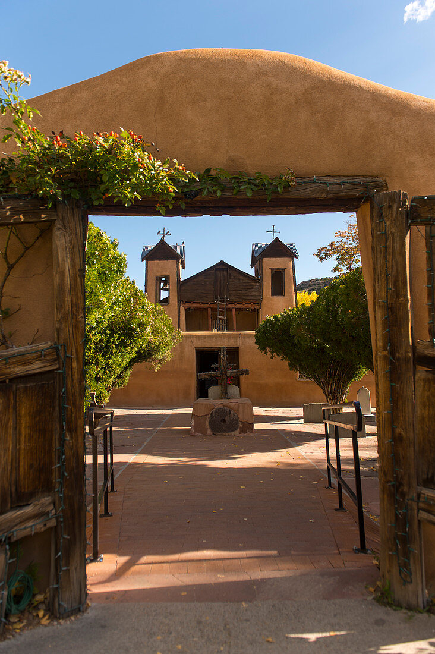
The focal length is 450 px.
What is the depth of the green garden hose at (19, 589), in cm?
316.6
